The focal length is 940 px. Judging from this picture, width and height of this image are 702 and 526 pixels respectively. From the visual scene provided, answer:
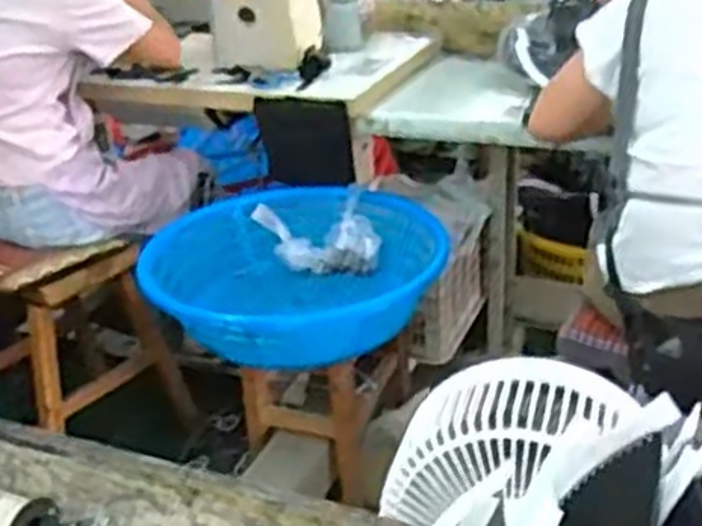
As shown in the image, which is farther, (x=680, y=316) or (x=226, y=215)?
(x=226, y=215)

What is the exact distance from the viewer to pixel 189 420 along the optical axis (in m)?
2.21

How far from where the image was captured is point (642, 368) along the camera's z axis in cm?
129.2

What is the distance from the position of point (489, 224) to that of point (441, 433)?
4.716 feet

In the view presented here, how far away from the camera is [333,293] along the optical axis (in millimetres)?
1839

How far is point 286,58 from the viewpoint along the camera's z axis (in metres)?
1.96

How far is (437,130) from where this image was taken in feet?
5.98

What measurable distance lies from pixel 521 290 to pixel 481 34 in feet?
2.25

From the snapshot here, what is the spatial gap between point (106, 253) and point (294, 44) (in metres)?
0.56

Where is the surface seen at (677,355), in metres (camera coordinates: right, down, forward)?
(0.444, 0.127, 1.272)

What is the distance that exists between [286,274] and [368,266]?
0.536 feet

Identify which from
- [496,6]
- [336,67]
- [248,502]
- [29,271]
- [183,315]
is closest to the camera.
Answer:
[248,502]

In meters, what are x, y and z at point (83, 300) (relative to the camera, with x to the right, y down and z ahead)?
(-0.709, 0.099, 2.516)

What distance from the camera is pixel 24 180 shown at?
1.79 metres

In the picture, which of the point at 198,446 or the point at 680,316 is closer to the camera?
the point at 680,316

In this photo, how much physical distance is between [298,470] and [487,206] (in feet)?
2.44

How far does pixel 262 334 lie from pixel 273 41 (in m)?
0.69

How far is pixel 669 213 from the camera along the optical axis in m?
1.27

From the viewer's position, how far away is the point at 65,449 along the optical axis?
0.76 meters

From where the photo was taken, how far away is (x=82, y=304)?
2489 mm

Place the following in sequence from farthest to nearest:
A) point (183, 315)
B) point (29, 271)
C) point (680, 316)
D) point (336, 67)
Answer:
point (336, 67) → point (29, 271) → point (183, 315) → point (680, 316)

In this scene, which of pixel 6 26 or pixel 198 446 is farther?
pixel 198 446

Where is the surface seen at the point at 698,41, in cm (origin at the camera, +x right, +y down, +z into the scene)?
(46.6, -29.7, 125.3)
